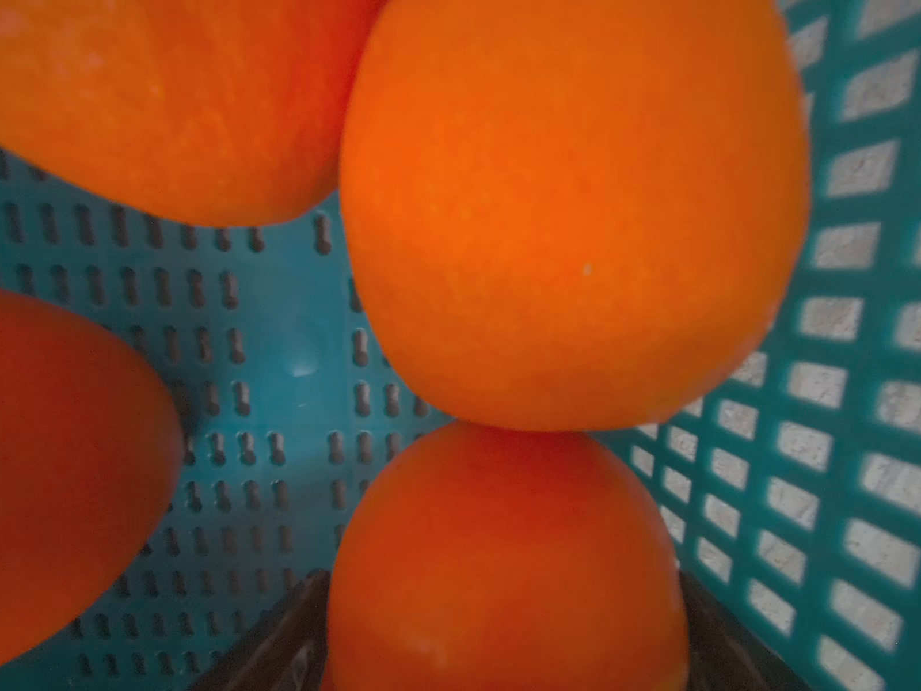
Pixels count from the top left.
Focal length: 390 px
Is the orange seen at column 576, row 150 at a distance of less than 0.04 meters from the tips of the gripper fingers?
No

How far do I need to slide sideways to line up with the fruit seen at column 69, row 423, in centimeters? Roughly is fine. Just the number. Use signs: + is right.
-9

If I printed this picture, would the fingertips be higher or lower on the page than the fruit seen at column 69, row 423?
Lower

